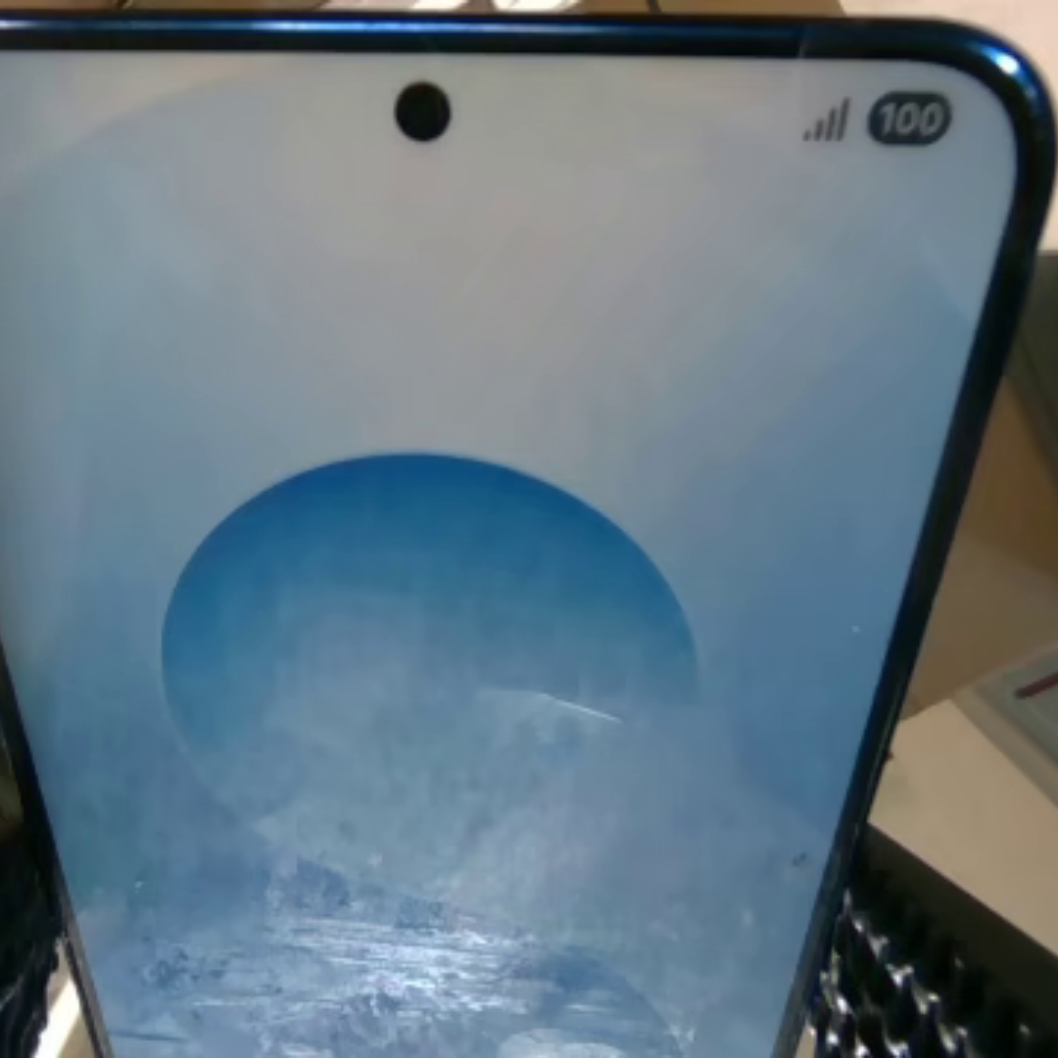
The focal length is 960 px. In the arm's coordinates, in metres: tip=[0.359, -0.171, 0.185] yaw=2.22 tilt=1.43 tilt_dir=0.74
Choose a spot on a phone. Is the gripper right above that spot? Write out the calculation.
Phone: pixel (439, 592)
Spot straight below the gripper: (435, 868)
Gap right in the image: about 0.018 m
Gap up in the image: about 0.012 m
Image right, in the arm's axes = (cos(yaw), sin(yaw)) = (cos(2.22), sin(2.22)) = (-0.605, 0.797)
Image up, in the arm's axes = (-sin(yaw), cos(yaw)) = (-0.797, -0.605)
Move = gap right * image right + gap up * image up = 0.018 * (-0.605, 0.797) + 0.012 * (-0.797, -0.605) = (-0.020, 0.007) m
Goal = tip + move = (0.359, -0.171) + (-0.020, 0.007) = (0.339, -0.164) m
Distance to move = sqrt((-0.020)^2 + 0.007^2) = 0.021 m
Lined up (within 0.02 m)? 0.021 >= 0.02, so no
